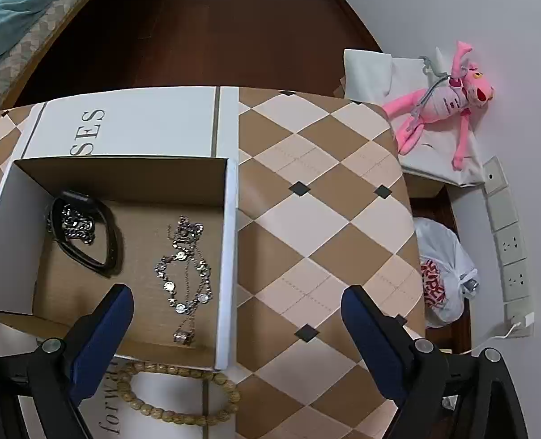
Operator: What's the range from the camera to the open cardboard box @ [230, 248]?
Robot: I'd say 6 in.
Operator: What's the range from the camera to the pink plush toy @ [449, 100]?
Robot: I'd say 22 in.
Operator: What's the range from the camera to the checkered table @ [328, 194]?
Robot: I'd say 10 in.
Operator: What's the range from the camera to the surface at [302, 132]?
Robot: I'd say 10 in.
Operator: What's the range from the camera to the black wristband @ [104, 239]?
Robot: I'd say 8 in.
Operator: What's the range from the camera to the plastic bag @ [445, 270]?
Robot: I'd say 21 in.
